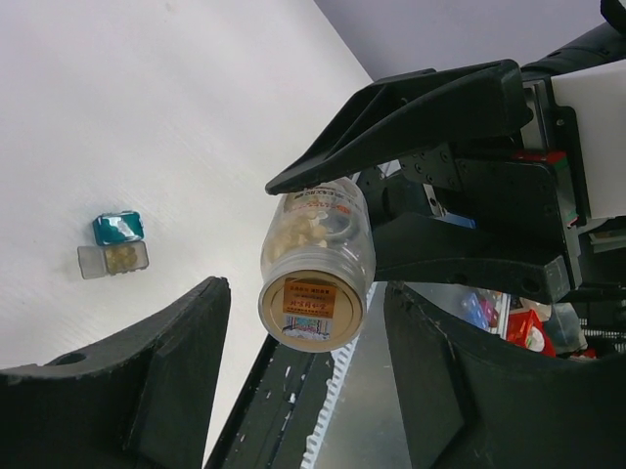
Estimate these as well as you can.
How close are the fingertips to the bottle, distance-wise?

Approx. 0.7 inches.

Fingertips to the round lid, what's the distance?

Approx. 0.5 inches.

